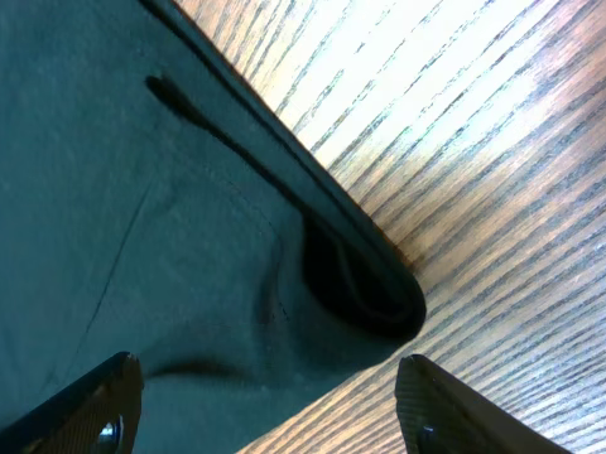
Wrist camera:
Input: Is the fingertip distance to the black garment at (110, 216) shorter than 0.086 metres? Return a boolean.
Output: false
